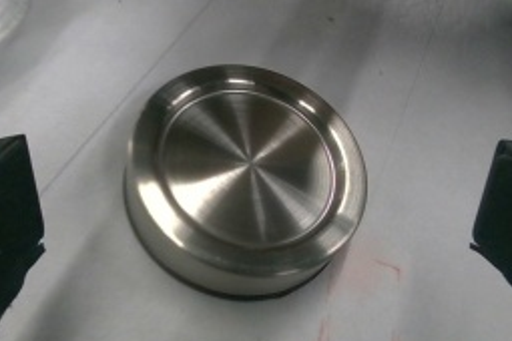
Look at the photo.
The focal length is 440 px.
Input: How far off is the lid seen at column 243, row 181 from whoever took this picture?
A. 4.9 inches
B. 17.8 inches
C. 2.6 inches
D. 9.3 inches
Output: A. 4.9 inches
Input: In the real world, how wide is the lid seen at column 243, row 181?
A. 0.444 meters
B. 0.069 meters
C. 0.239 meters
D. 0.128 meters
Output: B. 0.069 meters
